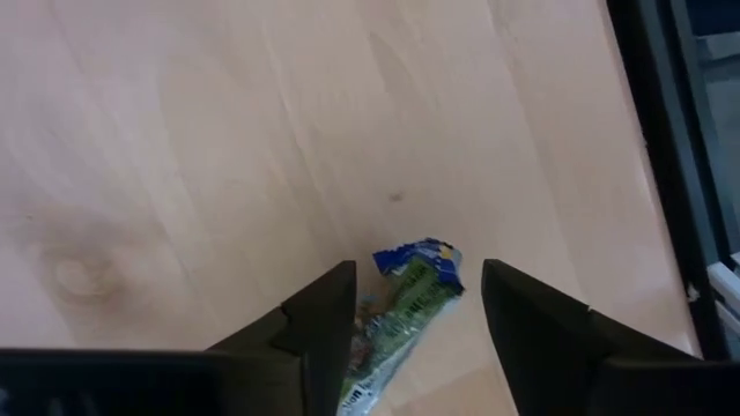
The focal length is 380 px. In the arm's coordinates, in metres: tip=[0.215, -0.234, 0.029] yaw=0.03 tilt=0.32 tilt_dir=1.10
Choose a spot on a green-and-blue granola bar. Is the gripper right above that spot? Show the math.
Green-and-blue granola bar: at (399, 303)
Spot straight below the gripper: (400, 268)
Offset right in the picture ≈ -0.001 m
Offset up in the picture ≈ -0.010 m
Picture right, in the arm's axes = (cos(yaw), sin(yaw)) = (cos(0.03), sin(0.03)) = (1.000, 0.030)
Picture up, in the arm's axes = (-sin(yaw), cos(yaw)) = (-0.030, 1.000)
Move = offset right × picture right + offset up × picture up = -0.001 × (1.000, 0.030) + (-0.010) × (-0.030, 1.000) = (-0.001, -0.010) m
Goal = tip + move = (0.215, -0.234) + (-0.001, -0.010) = (0.214, -0.244) m
Length of the move = √((-0.001)² + (-0.010)²) = 0.010 m
Lined up (within 0.02 m)? 0.010 < 0.02, so yes
